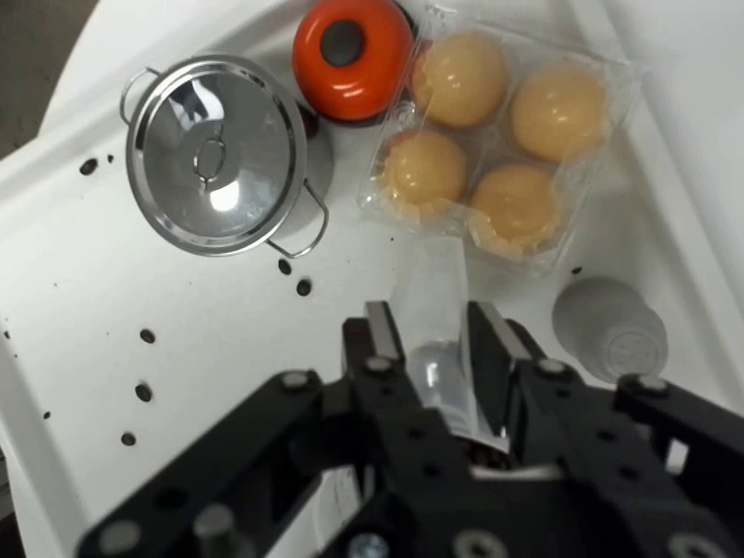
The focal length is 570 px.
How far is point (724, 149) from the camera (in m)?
0.281
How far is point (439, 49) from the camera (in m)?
0.259
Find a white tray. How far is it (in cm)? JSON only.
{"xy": [48, 266], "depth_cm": 39.9}
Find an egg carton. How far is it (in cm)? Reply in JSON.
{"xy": [534, 55], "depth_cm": 27.0}
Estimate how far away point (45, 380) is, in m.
0.415
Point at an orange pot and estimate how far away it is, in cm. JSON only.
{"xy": [351, 49], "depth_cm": 28.4}
